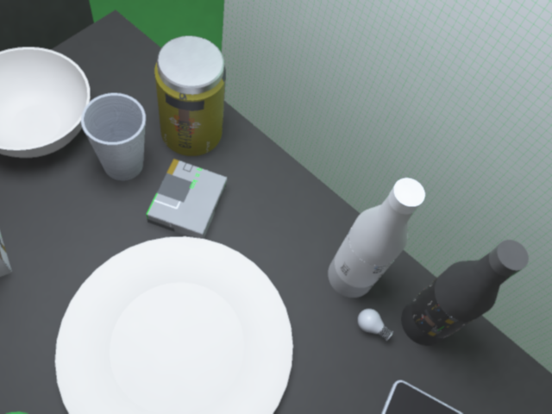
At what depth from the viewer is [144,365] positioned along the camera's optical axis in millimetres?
656

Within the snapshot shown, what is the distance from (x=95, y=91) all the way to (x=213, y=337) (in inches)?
15.52

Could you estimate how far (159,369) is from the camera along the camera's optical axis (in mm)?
656

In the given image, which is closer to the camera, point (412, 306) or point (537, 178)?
point (412, 306)

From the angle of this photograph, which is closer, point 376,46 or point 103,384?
point 103,384

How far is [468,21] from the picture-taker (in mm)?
782

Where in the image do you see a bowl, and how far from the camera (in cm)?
(23, 102), 79.0 cm

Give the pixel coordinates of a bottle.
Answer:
[375, 241]

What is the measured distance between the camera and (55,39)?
0.963 meters

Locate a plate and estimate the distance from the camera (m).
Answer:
(175,334), 0.676 m

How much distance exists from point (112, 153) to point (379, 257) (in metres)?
0.337

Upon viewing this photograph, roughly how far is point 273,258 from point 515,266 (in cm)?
31.4

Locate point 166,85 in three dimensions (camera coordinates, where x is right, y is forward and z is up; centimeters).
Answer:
(-12.9, 67.3, 14.2)

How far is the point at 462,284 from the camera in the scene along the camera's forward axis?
575mm

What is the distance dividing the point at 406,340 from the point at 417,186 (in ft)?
0.834

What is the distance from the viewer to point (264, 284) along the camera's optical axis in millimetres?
707

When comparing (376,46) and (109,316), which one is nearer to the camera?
(109,316)

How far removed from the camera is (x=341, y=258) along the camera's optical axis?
26.33 inches

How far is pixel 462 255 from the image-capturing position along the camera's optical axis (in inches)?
45.08

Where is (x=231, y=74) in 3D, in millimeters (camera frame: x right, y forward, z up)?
(-101, 1306, 302)
